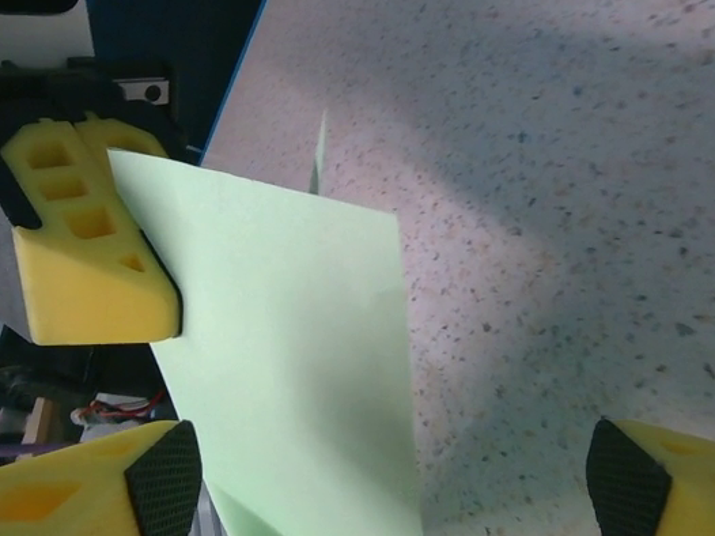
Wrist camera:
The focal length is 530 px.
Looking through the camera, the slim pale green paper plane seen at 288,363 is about 10.8 cm away.
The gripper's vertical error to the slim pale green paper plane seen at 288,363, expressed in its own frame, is 0.4 cm up.
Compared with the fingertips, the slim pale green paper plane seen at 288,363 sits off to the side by 2.1 cm to the left.
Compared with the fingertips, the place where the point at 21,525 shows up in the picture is lower.
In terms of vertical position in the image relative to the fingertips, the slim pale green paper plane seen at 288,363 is further up.
